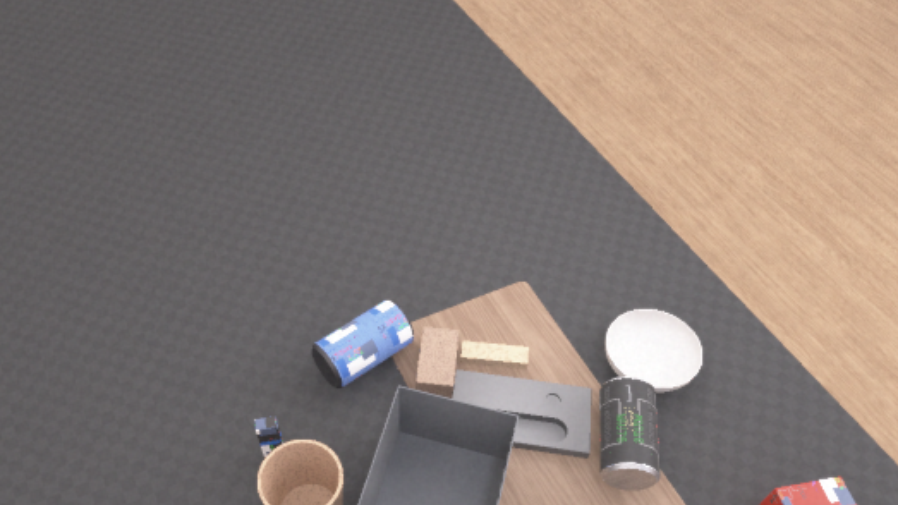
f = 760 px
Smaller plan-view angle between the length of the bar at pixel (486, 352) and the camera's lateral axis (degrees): 4
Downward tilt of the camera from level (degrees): 49
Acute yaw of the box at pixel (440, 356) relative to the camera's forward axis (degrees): 2
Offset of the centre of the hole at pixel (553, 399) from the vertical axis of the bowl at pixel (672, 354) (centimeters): 15
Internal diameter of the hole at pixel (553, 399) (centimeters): 2
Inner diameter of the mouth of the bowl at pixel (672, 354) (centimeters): 12
